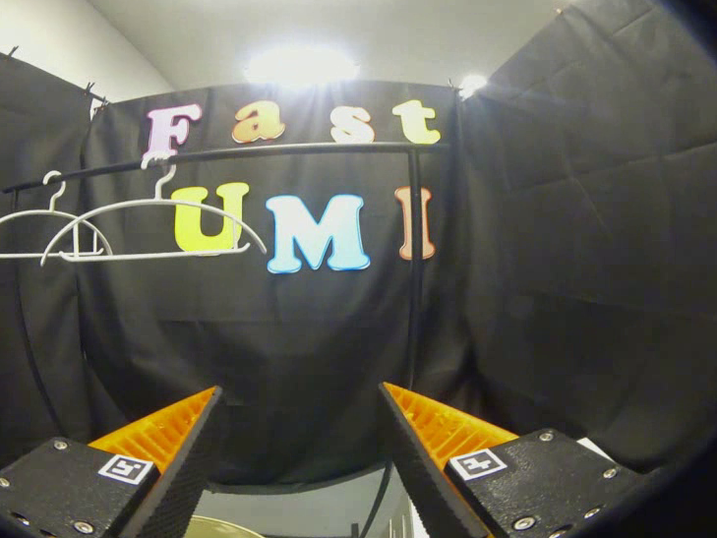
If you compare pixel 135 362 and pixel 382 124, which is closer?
pixel 135 362

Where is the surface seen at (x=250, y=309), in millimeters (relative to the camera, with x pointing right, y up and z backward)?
(-325, -144, -913)

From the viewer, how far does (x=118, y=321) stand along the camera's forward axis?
822mm

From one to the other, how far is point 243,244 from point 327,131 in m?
0.561

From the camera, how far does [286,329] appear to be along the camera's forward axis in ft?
3.032

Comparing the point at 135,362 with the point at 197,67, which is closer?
the point at 135,362

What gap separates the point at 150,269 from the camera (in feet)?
2.868

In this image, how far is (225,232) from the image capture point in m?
0.945

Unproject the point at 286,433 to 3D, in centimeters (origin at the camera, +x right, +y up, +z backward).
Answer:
(-21.4, -64.1, -92.4)

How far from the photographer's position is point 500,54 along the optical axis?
161.7cm

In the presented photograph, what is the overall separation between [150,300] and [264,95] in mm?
980

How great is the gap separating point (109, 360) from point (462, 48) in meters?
2.808

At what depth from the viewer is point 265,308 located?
0.921 meters

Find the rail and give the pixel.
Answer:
(220,153)

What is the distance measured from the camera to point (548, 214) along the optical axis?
0.699 meters

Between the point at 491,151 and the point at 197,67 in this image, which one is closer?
the point at 491,151

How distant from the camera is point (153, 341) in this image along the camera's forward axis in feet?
2.780

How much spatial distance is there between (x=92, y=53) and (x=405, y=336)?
2144 millimetres
